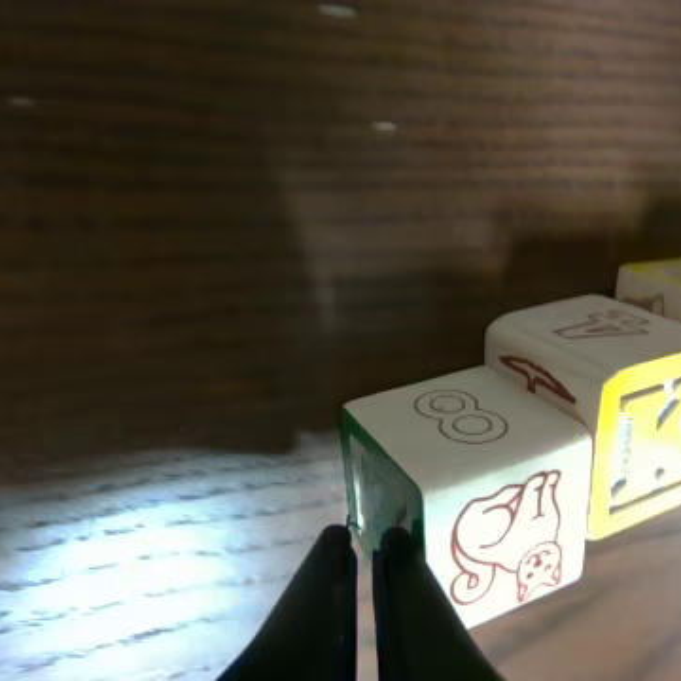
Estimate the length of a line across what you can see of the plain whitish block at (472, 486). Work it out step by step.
True size ≈ 3.9 cm
Edges: (443, 378), (506, 610)
Size in pixels = √((506 - 443)² + (610 - 378)²) = 240 px
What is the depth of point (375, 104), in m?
0.096
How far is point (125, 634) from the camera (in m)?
0.106
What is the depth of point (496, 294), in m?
0.116
